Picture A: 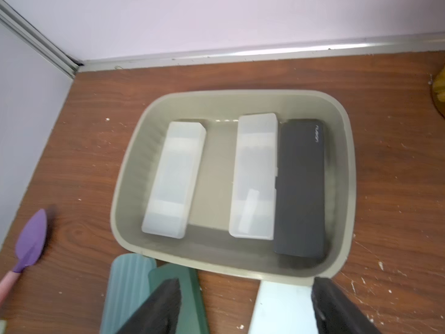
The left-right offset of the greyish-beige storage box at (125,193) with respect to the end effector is 19.0 cm to the left.
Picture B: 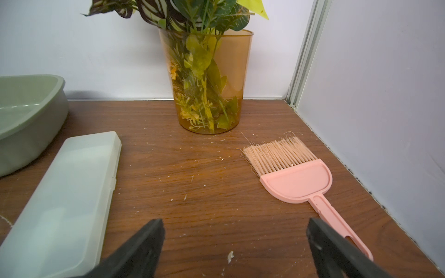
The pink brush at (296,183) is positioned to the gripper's right.
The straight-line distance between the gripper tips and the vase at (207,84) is 23.0 cm.
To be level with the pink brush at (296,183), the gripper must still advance 12.0 cm.
